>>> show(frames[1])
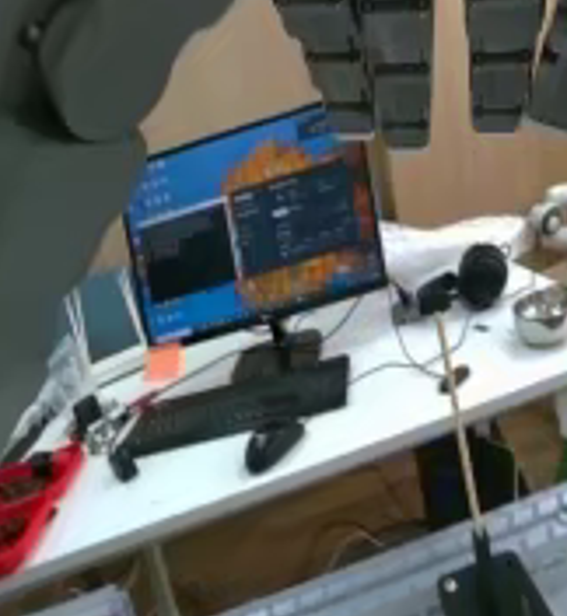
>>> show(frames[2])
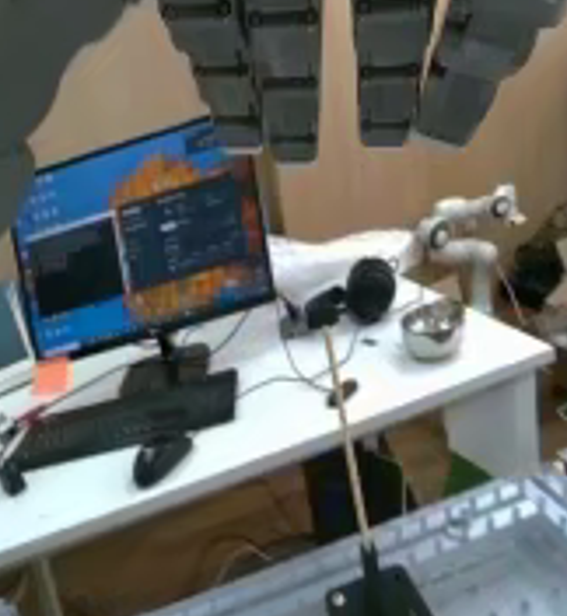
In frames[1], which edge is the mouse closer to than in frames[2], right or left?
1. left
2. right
2
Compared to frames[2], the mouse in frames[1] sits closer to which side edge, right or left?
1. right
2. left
1
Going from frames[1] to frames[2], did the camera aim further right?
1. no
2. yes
2
